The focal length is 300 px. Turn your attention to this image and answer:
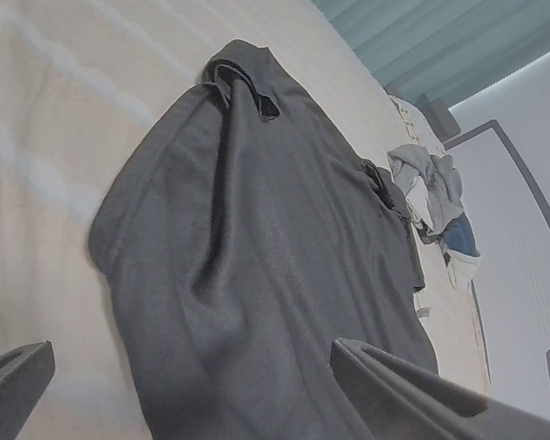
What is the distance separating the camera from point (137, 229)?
0.131 m

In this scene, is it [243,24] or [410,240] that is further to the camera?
[410,240]

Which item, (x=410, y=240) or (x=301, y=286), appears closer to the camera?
(x=301, y=286)

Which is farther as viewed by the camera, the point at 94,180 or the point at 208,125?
the point at 208,125

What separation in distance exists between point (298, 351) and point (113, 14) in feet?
0.907

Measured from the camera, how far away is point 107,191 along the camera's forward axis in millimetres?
130

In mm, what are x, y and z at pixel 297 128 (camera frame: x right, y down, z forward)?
(26, -99, 328)

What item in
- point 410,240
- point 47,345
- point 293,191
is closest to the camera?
point 47,345

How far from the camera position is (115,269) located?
117 mm

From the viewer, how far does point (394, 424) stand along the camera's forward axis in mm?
69

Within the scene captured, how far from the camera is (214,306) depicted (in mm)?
152

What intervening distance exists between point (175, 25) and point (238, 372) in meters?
0.278

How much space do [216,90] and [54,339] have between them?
0.675ft

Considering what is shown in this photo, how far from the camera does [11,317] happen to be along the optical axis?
0.267 ft

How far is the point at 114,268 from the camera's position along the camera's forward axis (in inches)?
4.62

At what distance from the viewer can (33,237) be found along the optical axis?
9.6cm

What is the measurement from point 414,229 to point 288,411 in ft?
1.968

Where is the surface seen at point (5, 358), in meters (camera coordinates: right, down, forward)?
(-0.072, 0.042, 0.058)

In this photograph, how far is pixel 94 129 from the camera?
135 millimetres

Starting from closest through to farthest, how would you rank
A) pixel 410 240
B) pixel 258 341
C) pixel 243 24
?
pixel 258 341 → pixel 243 24 → pixel 410 240

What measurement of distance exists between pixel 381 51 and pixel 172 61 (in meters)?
1.750

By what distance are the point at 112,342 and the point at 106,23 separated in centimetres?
20.8

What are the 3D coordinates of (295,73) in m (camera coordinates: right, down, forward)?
(0.037, -0.212, 0.422)
